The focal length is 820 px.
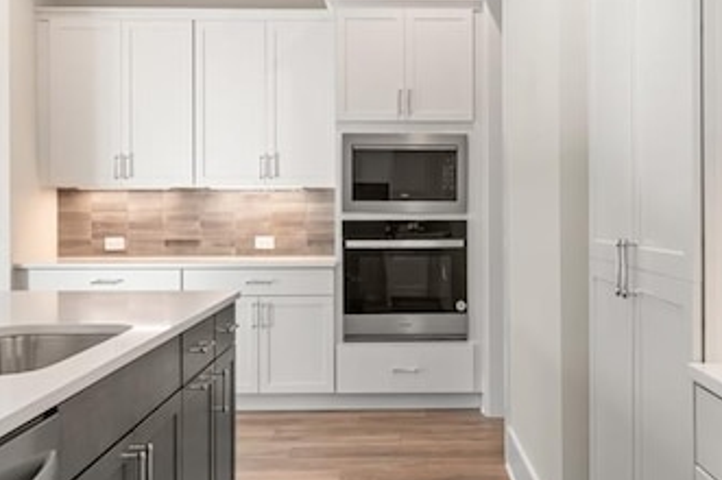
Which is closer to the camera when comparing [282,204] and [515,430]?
[515,430]

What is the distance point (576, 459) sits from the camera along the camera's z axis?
2590 millimetres

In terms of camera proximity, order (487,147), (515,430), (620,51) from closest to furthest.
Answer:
(620,51), (515,430), (487,147)

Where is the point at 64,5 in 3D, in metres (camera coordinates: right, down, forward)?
(-1.89, -1.51, 5.34)

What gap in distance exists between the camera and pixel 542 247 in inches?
114

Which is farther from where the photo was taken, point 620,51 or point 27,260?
point 27,260

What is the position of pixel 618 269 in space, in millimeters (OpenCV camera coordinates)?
(645, 73, 2022)

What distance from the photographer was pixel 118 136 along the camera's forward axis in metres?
5.07

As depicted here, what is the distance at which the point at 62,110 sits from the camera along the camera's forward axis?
16.6ft

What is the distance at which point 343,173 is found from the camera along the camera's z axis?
4.85 meters

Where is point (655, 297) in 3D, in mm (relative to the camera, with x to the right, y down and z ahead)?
(652, 128, 1785)

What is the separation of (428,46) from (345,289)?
1508 mm

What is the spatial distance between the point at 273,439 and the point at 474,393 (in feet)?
4.10

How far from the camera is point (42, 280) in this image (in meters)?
4.84

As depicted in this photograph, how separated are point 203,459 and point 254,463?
1.32m

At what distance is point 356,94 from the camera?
4823mm

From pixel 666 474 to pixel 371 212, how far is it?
10.6ft

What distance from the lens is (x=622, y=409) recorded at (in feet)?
6.79

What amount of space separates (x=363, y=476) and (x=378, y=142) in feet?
6.54

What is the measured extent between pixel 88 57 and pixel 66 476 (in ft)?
12.9

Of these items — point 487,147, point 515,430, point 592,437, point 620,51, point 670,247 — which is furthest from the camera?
point 487,147

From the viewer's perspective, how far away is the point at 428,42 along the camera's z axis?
4794 millimetres

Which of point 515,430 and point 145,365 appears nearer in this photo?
point 145,365
